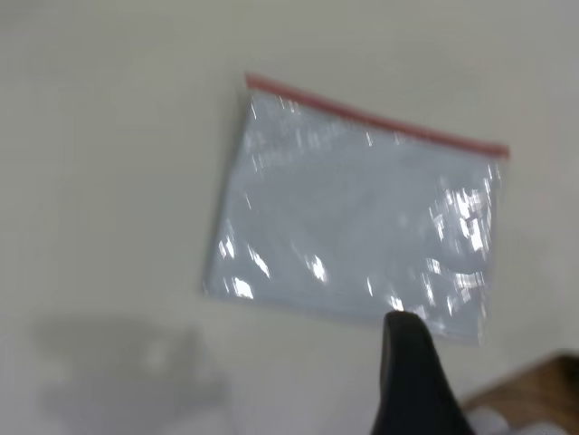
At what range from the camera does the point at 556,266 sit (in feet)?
2.183

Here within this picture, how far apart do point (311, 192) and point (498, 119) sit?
257mm

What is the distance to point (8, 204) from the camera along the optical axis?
51.7 cm

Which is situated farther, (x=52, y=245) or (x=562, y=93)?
(x=562, y=93)

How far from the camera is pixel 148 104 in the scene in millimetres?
568

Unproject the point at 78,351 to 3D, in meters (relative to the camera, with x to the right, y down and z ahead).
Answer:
(-0.199, 0.116, 0.513)

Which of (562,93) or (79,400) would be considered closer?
(79,400)

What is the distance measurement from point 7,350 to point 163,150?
23.3 centimetres

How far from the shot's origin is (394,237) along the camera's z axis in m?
0.619

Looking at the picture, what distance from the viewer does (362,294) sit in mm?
598

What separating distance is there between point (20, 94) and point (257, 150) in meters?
0.231

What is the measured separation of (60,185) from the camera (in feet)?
1.747

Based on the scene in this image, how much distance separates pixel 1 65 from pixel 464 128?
499 mm

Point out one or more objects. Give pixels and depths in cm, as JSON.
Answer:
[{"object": "bag", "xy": [354, 218], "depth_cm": 60.8}]

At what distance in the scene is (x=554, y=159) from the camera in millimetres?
689

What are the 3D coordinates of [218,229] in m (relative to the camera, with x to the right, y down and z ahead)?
(-0.079, 0.006, 0.567)

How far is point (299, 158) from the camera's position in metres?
0.597
